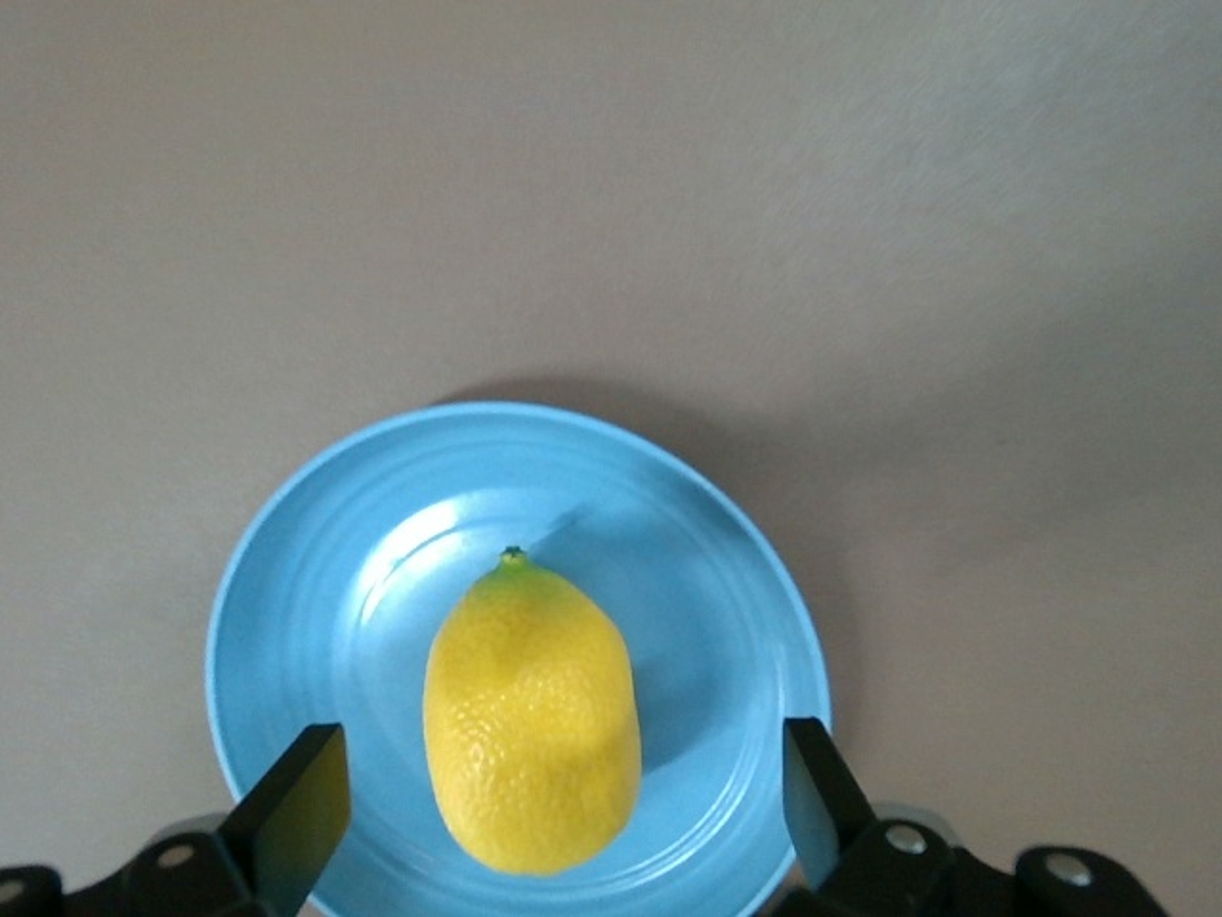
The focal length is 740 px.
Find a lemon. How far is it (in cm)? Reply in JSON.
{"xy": [531, 734], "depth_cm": 18.5}
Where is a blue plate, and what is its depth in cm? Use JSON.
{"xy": [350, 568], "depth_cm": 23.7}
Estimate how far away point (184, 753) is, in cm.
27.7
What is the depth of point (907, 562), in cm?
23.2
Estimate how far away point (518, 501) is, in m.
0.228
